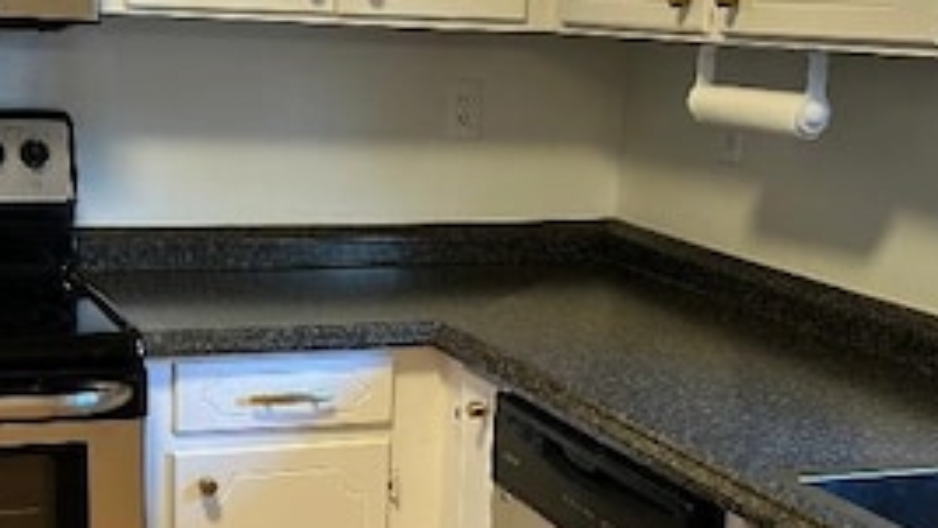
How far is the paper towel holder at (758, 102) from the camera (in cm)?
252.3
